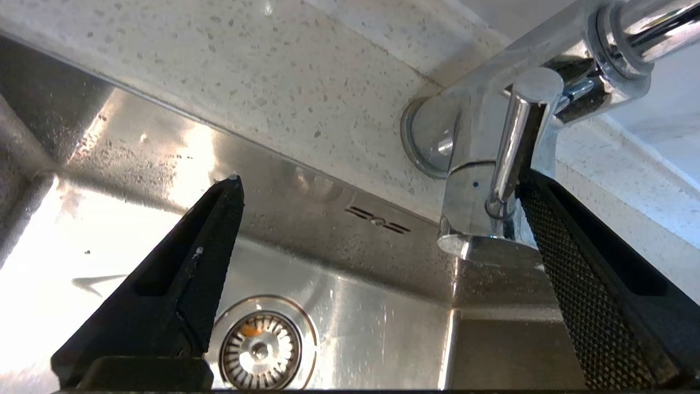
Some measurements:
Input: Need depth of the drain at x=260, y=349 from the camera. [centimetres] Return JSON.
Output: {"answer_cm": 37.6}
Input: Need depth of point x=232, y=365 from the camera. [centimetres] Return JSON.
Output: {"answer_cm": 36.2}
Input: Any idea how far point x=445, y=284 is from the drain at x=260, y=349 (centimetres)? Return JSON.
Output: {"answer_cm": 21.0}
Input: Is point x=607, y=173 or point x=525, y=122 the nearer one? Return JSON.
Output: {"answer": "point x=525, y=122"}
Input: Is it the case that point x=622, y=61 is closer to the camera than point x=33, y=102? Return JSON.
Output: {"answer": true}
